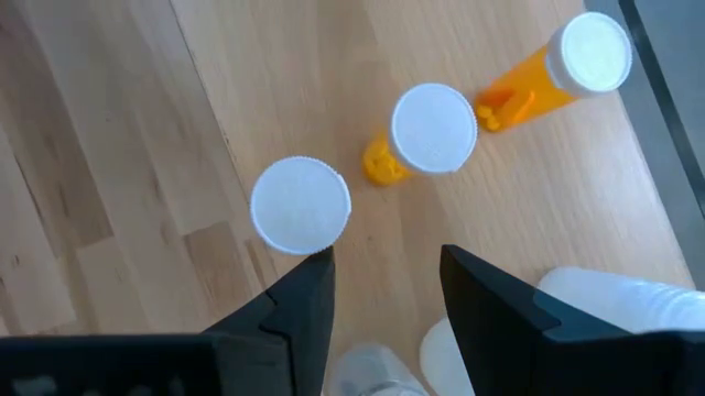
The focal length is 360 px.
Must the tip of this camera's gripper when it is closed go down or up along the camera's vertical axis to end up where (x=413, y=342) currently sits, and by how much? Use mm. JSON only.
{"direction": "down", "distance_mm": 47}

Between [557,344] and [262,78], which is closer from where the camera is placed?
[557,344]

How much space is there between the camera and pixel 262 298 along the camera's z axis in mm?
71

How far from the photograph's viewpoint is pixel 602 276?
0.145 meters

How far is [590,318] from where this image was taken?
6.3 cm

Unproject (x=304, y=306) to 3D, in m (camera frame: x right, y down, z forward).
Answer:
(-0.010, 0.021, 0.068)

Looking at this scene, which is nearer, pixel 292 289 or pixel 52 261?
pixel 292 289

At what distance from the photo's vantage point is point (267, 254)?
0.296 meters

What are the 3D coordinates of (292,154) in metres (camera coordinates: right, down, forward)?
(-0.029, -0.019, 0.156)

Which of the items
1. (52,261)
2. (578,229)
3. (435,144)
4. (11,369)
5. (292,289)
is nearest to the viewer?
(11,369)

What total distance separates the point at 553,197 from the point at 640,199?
50mm

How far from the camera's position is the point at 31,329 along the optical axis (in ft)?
0.856

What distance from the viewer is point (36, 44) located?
0.898ft

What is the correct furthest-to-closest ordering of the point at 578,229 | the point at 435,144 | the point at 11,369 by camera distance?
the point at 578,229
the point at 435,144
the point at 11,369

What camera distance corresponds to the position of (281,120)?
15.6cm

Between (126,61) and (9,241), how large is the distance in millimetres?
162

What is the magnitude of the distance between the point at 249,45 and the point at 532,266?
167 millimetres

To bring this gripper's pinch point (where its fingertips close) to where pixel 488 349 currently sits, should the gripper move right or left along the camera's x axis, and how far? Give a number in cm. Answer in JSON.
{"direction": "right", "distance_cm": 1.7}

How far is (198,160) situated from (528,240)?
0.818 ft

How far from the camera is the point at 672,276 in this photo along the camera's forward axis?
0.606ft

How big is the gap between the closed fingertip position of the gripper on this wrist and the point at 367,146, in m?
0.068

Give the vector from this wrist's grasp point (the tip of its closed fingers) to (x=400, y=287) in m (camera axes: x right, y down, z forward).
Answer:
(0.008, 0.022, 0.052)

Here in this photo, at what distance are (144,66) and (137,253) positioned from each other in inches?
5.95

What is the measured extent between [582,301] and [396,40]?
144mm

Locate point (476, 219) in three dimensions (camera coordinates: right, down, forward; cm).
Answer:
(5.6, 1.0, 17.1)

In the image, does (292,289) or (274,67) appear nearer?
(292,289)

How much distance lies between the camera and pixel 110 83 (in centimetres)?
28.2
